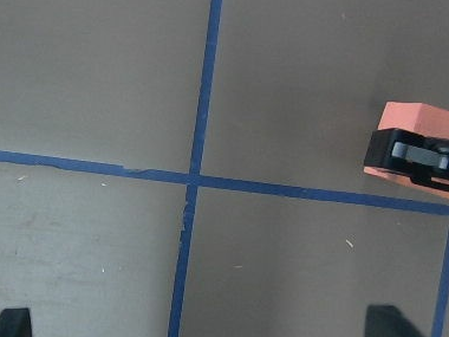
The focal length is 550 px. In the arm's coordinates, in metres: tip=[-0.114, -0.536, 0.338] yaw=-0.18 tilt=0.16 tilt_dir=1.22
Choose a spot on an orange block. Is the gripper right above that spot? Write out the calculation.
Orange block: at (427, 121)
Spot straight below the gripper: (169, 208)
Error right in the image ≈ 0.198 m
Error up in the image ≈ 0.072 m
Image right, in the arm's axes = (cos(yaw), sin(yaw)) = (cos(-0.18), sin(-0.18)) = (0.984, -0.179)
Image up, in the arm's axes = (-sin(yaw), cos(yaw)) = (0.179, 0.984)
Move = error right × image right + error up × image up = 0.198 × (0.984, -0.179) + 0.072 × (0.179, 0.984) = (0.208, 0.035) m
Goal = tip + move = (-0.114, -0.536) + (0.208, 0.035) = (0.094, -0.501) m
Length of the move = √(0.208² + 0.035²) = 0.211 m
Lined up (within 0.02 m)? 0.211 ≥ 0.02, so no
